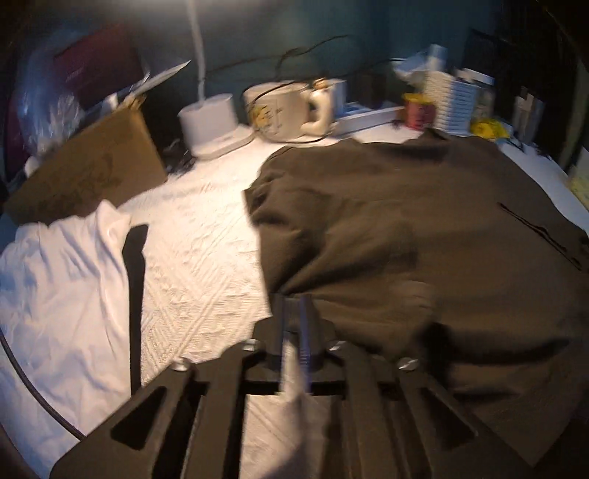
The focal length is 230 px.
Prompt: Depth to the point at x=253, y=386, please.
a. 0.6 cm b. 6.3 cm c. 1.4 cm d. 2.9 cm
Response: b

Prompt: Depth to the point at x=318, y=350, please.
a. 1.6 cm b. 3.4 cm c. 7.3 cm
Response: c

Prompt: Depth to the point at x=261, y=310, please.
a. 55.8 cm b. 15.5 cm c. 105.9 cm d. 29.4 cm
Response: b

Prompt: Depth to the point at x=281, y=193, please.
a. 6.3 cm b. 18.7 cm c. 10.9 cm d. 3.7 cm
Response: b

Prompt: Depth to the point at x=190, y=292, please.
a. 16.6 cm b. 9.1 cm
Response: a

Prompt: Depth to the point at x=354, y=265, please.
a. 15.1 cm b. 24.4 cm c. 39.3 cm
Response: a

